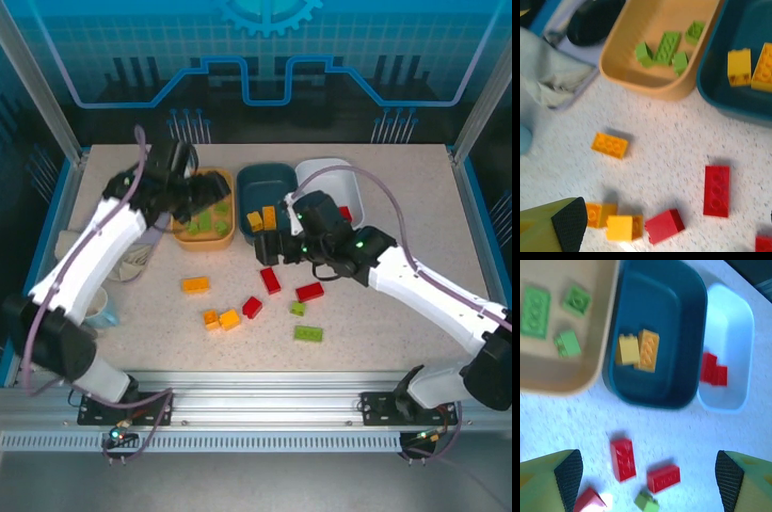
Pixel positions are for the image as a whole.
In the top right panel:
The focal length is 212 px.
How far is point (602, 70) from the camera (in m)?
0.33
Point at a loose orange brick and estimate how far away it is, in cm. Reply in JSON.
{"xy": [610, 145], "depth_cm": 34.1}
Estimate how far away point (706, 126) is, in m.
0.32
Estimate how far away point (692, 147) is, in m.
0.32
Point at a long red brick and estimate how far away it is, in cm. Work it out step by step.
Pixel: (716, 191)
Endpoints: (716, 217), (718, 165)
Span in the image = √((718 − 716)² + (217 − 165)²) = 52 px
Physical span ≈ 6.3 cm
Depth = focal length × physical span ÷ span in the image = 212 × 6.3 ÷ 52 = 25.7 cm
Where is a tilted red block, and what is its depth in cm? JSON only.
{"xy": [662, 225], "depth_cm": 26.7}
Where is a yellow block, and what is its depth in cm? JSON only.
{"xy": [620, 227], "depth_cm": 28.3}
